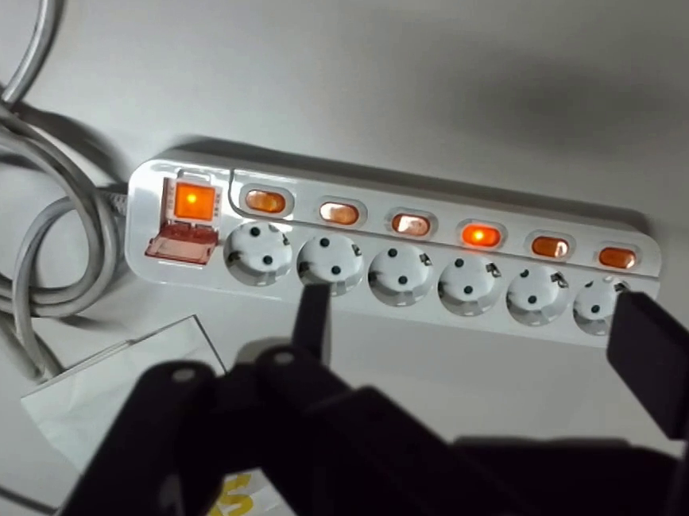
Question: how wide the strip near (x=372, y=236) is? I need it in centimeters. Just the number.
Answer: 9.0

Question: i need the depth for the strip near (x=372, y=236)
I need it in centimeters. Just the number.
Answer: 33.6

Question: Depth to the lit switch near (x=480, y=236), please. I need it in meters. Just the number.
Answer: 0.341

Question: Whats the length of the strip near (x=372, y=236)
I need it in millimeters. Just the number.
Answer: 313

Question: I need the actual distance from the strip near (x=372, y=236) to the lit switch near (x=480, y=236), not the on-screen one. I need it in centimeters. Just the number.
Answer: 6.3

